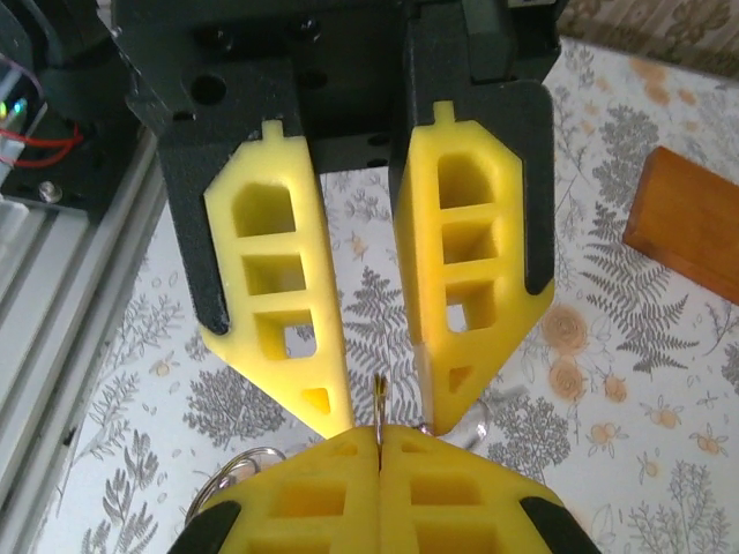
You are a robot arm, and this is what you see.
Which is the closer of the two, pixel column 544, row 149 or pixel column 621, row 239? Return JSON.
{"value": "pixel column 544, row 149"}
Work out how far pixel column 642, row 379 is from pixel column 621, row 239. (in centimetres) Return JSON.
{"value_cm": 12.6}
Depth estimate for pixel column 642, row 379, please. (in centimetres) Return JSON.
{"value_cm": 34.7}
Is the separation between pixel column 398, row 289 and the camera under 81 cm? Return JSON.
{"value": true}
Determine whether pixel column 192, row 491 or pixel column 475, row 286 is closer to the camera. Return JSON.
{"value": "pixel column 475, row 286"}
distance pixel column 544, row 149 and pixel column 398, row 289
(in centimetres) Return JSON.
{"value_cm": 26.0}
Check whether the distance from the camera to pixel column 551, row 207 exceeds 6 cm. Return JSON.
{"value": true}
